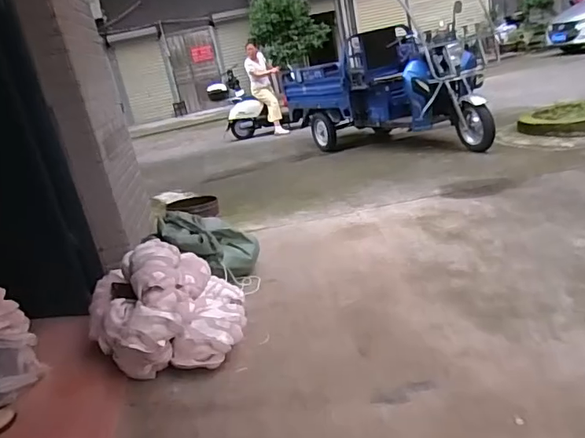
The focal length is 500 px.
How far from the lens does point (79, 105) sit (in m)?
2.076

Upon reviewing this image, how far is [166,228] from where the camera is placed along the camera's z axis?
2309 millimetres

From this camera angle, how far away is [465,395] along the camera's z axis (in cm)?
143.0

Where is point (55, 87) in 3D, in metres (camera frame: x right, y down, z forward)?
(-0.977, -0.543, 2.046)

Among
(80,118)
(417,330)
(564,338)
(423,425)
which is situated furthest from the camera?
(80,118)

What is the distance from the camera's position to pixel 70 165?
2.139 m

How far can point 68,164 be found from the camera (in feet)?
7.163

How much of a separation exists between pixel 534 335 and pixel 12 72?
2195 millimetres

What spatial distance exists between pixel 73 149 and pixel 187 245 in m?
0.632

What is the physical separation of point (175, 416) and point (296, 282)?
993mm

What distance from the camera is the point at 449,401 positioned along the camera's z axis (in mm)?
1415

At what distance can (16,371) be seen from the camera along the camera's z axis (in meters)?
1.724

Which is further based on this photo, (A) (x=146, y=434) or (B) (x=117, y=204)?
(B) (x=117, y=204)

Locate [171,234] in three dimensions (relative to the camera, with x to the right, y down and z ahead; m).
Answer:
(-0.546, 0.069, 2.229)

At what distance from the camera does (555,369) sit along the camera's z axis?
60.67 inches

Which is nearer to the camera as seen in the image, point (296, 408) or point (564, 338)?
point (296, 408)

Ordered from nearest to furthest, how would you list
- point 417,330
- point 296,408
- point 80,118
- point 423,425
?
1. point 423,425
2. point 296,408
3. point 417,330
4. point 80,118

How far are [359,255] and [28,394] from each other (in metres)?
1.608

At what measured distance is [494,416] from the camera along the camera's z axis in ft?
4.392

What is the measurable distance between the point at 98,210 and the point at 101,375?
0.775 m

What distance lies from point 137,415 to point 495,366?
109.8cm

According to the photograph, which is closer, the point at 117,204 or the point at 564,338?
the point at 564,338

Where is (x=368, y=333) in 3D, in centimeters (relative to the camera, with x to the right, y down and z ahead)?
(29.4, 44.3, 192.1)
